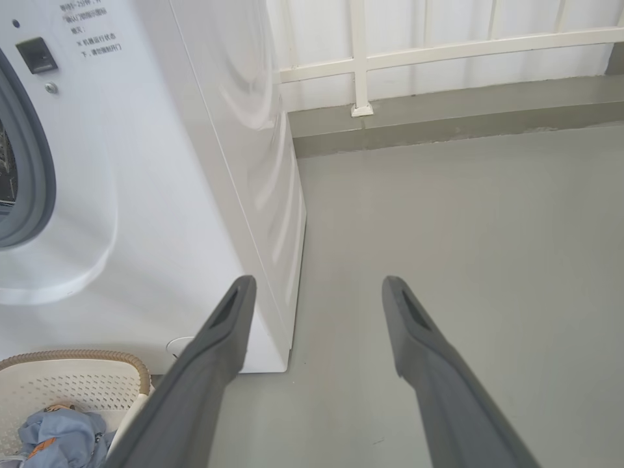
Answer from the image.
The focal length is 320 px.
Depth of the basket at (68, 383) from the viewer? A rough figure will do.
44cm
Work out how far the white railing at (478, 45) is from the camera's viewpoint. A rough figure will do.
86cm
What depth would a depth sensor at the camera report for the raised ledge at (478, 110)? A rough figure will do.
92cm
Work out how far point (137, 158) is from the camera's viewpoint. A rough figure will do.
24cm
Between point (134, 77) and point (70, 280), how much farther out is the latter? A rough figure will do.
17cm
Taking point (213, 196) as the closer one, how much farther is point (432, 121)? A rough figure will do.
65cm
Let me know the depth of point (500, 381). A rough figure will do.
43cm
